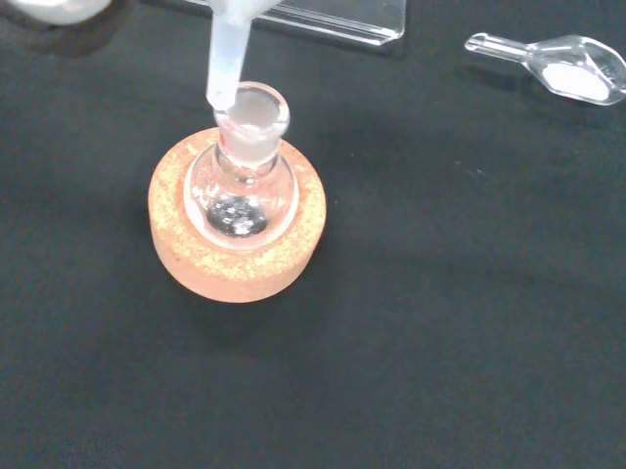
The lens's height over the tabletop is 10 inches.
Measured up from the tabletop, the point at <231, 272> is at 1 inch.
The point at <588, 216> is 0 inches above the tabletop.
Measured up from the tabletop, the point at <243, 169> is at 2 inches.
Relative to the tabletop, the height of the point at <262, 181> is 2 inches.
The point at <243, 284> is 1 inch above the tabletop.
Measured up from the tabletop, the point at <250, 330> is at 0 inches.
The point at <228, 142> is 3 inches above the tabletop.
